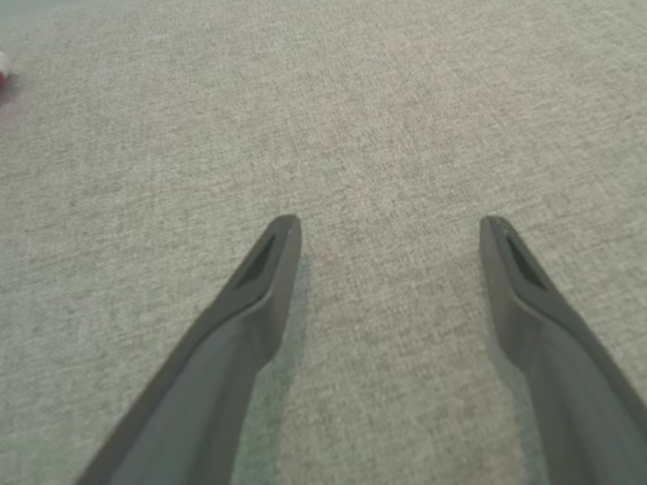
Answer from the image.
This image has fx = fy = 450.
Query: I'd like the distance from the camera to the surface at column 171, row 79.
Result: Roughly 0.167 m
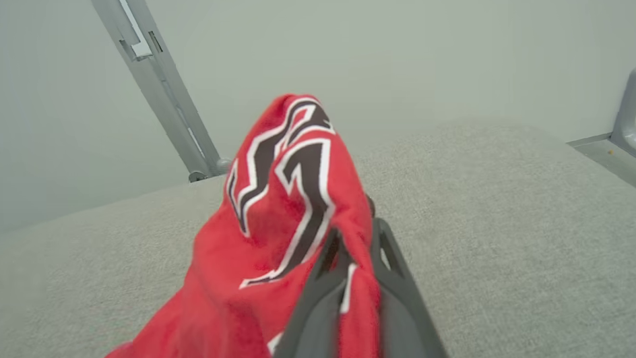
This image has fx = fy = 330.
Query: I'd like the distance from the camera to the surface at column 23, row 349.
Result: Roughly 0.250 m
